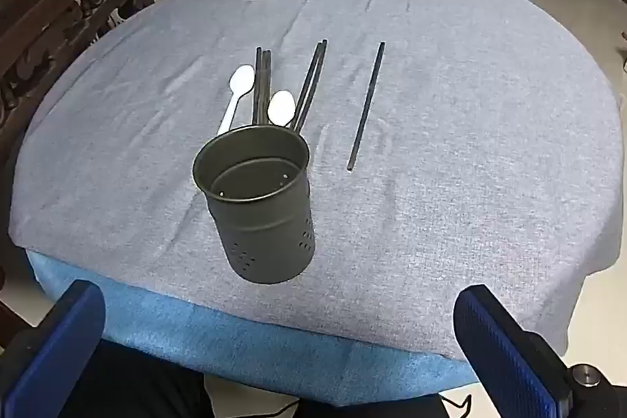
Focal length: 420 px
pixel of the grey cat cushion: No grey cat cushion visible
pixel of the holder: (256, 203)
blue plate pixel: Not in the image
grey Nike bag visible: NO
